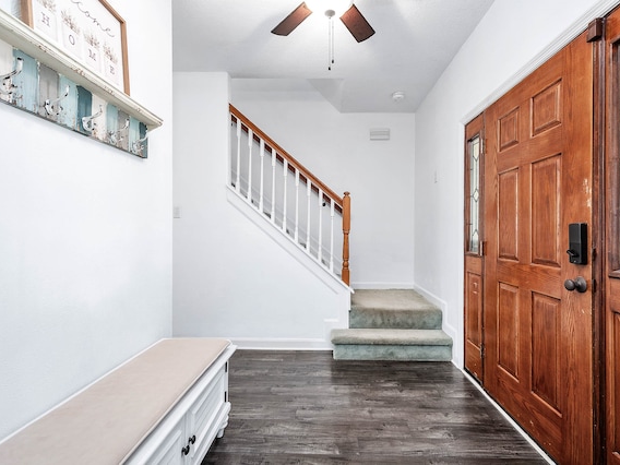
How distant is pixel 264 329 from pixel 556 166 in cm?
282

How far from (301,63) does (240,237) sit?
5.87 ft

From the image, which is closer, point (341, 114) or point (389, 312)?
point (389, 312)

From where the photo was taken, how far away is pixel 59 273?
1.24 meters

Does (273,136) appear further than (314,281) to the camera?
Yes

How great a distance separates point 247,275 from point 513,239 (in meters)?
2.43

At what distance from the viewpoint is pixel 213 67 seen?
3366 millimetres

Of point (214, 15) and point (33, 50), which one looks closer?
point (33, 50)

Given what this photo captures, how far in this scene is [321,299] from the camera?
11.4 feet

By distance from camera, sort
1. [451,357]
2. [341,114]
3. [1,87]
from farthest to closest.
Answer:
1. [341,114]
2. [451,357]
3. [1,87]

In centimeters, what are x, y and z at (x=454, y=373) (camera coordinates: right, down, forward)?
(123, 119, 279)

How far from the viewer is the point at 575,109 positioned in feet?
5.02

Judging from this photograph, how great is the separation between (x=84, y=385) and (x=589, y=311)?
7.08 feet

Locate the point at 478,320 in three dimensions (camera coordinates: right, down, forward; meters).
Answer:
(1.32, 0.69, 2.58)

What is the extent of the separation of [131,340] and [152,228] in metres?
0.59

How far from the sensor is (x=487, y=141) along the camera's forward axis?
7.95ft

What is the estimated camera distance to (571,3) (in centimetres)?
153

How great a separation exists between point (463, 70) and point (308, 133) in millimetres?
2165

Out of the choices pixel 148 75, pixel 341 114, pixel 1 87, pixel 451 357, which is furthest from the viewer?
pixel 341 114

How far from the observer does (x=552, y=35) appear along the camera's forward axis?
166cm

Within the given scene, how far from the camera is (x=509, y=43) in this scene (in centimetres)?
207

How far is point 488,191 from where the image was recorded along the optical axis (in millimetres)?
2408

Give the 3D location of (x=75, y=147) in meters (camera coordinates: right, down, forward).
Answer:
(-0.89, -0.32, 1.32)
